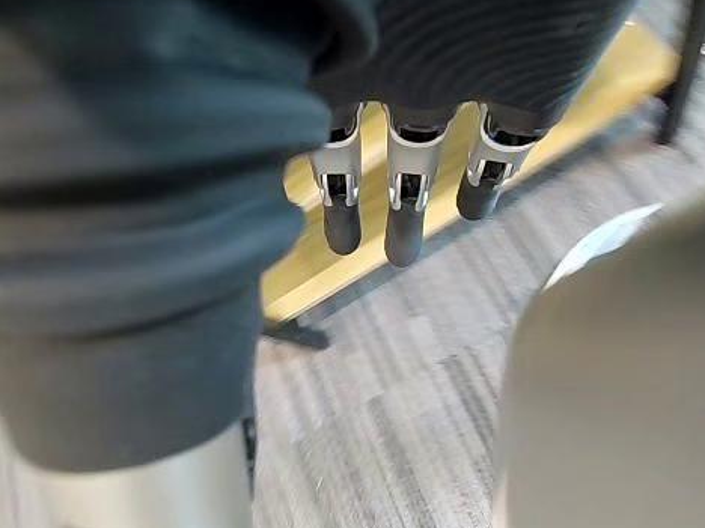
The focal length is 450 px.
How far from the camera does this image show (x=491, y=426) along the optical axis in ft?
1.772

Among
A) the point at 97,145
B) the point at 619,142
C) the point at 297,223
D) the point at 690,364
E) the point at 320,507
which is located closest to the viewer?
the point at 97,145

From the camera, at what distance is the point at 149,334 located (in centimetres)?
5.2

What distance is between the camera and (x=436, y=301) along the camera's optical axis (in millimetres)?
610

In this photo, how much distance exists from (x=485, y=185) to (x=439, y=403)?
1.587 ft

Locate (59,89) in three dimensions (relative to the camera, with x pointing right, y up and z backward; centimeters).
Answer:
(-2.4, 1.4, -3.7)

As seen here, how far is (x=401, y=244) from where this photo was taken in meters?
0.162

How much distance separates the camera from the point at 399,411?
1.960 ft

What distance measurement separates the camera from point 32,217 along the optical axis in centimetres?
4.3

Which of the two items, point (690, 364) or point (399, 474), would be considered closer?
point (690, 364)

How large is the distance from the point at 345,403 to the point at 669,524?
56.3 centimetres

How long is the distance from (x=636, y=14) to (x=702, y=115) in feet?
0.537

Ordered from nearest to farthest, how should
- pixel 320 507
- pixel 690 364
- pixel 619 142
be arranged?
1. pixel 690 364
2. pixel 619 142
3. pixel 320 507

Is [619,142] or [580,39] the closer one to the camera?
[580,39]

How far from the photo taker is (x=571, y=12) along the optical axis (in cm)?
5.8

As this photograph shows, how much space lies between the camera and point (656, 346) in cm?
11.1

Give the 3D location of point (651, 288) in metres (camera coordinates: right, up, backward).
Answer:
(0.080, -0.006, -0.117)

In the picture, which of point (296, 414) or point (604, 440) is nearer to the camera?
point (604, 440)

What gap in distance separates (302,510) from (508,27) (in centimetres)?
69.1

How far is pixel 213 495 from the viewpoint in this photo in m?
0.059

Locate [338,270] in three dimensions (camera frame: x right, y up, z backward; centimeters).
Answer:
(-1.8, -0.7, -57.8)

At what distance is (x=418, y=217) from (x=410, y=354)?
0.482m

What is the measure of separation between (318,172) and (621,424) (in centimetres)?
10.5
